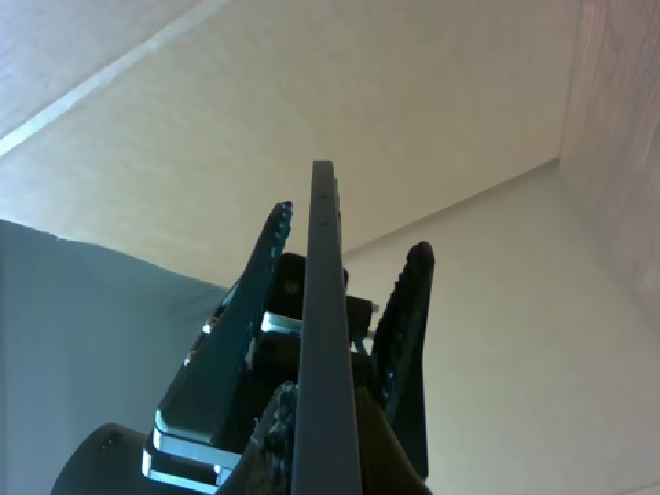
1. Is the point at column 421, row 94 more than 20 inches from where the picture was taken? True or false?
true
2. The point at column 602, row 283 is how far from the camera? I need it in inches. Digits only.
36.0
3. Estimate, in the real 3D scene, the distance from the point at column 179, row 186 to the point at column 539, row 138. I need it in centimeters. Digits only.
63.1
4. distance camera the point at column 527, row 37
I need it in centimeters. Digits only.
55.6
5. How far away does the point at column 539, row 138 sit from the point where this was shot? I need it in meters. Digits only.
0.805
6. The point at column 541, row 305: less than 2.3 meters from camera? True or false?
true
